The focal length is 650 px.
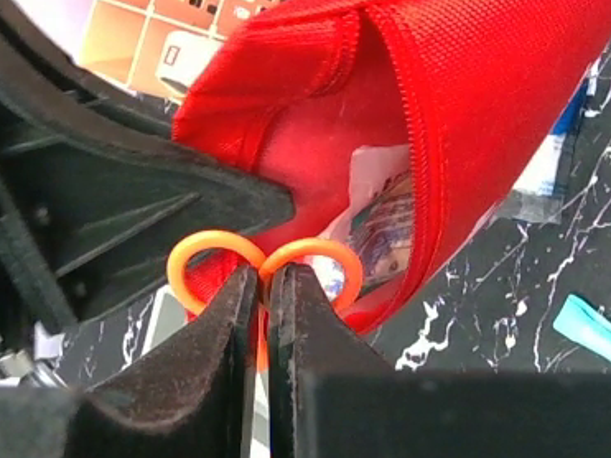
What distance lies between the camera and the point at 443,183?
156 millimetres

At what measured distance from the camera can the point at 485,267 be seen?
16.56 inches

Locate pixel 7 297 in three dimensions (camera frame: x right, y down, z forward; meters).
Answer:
(-0.083, 0.019, 0.181)

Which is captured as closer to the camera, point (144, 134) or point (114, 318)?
point (144, 134)

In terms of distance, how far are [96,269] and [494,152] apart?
123 mm

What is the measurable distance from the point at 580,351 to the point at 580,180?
0.101m

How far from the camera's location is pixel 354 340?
96mm

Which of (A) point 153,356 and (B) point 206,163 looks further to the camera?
(B) point 206,163

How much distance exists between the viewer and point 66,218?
18.6 centimetres

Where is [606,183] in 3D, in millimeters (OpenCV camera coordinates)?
(176, -27, 377)

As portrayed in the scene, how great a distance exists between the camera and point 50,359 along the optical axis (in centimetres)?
72.8

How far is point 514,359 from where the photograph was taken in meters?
0.406

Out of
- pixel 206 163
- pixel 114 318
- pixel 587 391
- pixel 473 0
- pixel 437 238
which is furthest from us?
pixel 114 318

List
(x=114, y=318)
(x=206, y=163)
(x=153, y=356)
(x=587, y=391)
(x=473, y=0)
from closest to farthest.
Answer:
(x=587, y=391) → (x=153, y=356) → (x=473, y=0) → (x=206, y=163) → (x=114, y=318)

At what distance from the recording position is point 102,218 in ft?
0.626

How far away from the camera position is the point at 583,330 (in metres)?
0.380

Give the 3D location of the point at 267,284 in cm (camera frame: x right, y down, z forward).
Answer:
(-0.8, 1.2, 14.1)

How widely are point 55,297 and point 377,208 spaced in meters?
0.100

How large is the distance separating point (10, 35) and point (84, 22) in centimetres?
49.5

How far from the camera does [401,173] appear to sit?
0.202 meters

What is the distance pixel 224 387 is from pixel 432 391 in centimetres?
5.2

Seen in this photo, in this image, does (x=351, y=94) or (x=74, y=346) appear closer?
(x=351, y=94)

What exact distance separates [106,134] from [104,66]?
42.4cm
